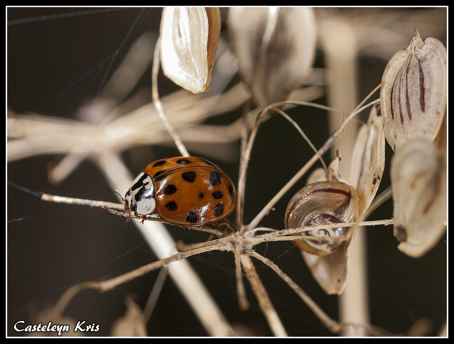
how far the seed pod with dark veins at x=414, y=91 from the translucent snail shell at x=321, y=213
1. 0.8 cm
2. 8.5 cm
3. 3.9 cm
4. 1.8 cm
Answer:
1
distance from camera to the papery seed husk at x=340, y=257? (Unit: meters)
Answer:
0.024 m.
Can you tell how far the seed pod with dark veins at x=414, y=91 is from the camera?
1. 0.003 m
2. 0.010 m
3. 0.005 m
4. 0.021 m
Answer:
4
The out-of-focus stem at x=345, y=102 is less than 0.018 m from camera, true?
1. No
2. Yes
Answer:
1
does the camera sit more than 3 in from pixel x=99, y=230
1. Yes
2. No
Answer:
2
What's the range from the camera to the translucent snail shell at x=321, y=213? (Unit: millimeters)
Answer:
22 mm.
